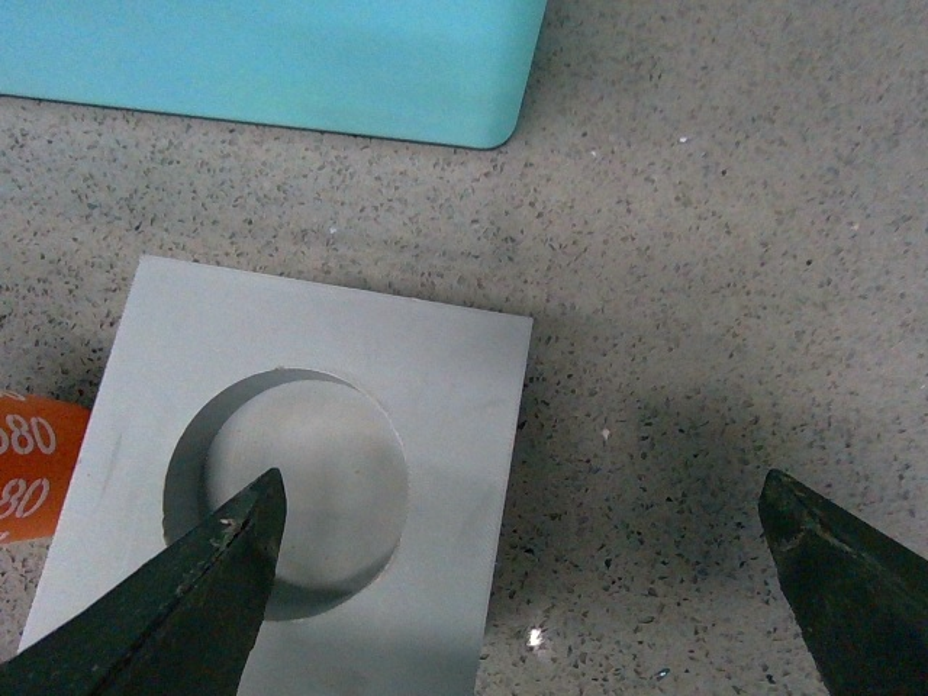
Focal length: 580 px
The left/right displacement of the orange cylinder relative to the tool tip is 13 centimeters left.
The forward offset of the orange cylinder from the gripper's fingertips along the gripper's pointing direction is 6 centimeters.
